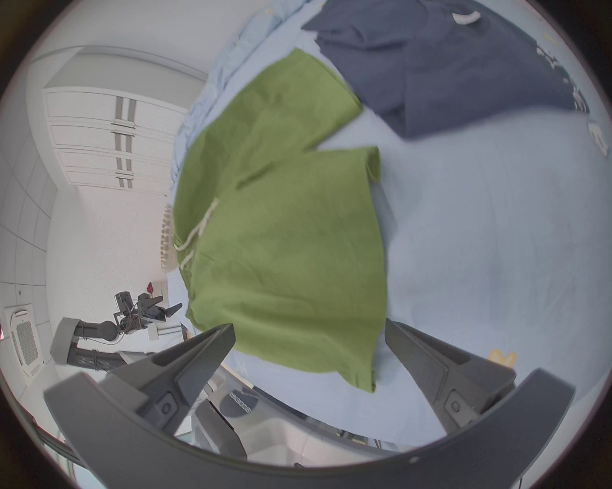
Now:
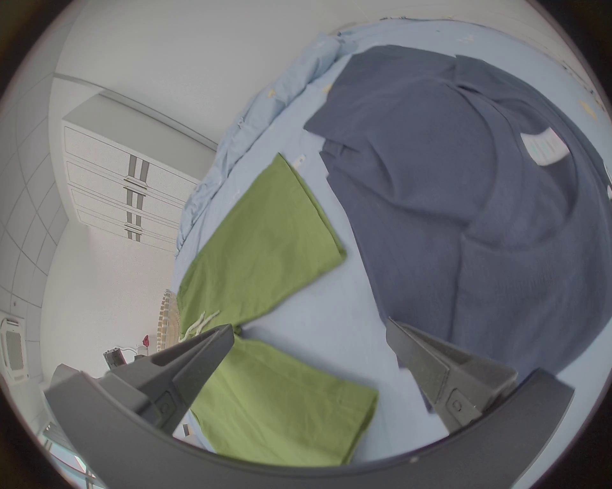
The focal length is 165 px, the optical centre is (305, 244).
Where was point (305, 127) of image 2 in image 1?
[303, 28]
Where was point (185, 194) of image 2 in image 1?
[175, 126]
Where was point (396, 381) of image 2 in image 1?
[376, 131]
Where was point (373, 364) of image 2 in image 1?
[356, 127]
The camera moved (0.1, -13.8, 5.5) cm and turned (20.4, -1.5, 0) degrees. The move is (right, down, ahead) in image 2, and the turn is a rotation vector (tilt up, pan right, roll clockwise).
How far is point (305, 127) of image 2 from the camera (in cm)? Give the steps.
In image 1: (303, 28)
Lens distortion: too large to triangulate
Depth ≈ 25.1 cm
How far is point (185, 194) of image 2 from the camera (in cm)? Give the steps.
In image 1: (175, 126)
Lens distortion: too large to triangulate
Depth ≈ 125.7 cm
